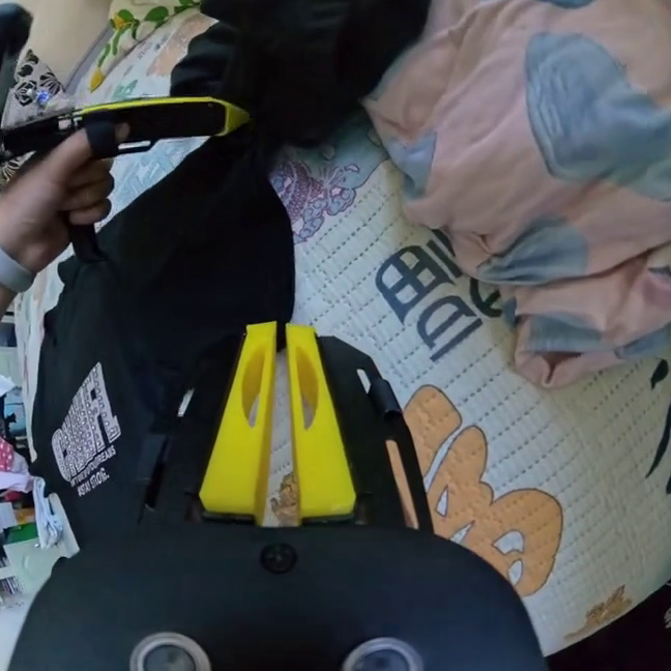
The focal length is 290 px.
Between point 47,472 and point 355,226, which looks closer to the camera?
point 355,226

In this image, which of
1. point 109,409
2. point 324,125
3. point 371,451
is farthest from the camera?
point 109,409

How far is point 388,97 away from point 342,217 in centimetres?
8.0

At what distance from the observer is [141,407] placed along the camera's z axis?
242 millimetres

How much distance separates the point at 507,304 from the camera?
138 millimetres

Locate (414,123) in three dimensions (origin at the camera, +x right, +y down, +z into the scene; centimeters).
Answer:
(4.8, -11.5, 13.4)

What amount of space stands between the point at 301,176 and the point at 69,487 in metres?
0.65

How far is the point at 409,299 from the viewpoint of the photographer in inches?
6.48

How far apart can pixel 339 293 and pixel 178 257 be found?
0.14 m

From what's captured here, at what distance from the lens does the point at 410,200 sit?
5.51 inches

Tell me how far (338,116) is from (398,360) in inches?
6.28

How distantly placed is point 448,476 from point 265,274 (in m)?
0.17

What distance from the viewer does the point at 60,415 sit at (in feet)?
1.19

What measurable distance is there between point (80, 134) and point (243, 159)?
0.12m

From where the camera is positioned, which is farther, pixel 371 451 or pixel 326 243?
pixel 326 243

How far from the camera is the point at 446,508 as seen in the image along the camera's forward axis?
0.15m

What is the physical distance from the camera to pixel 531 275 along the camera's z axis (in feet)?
0.38

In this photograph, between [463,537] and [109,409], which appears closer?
[463,537]

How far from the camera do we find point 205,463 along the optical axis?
62mm

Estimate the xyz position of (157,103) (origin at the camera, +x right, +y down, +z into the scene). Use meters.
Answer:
(-0.105, -0.150, 0.125)

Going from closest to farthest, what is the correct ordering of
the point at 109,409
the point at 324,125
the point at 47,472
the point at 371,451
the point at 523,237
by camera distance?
the point at 371,451 < the point at 523,237 < the point at 324,125 < the point at 109,409 < the point at 47,472

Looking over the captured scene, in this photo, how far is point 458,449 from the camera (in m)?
0.15

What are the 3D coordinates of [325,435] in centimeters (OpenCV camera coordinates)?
(-0.2, 2.7, 7.5)
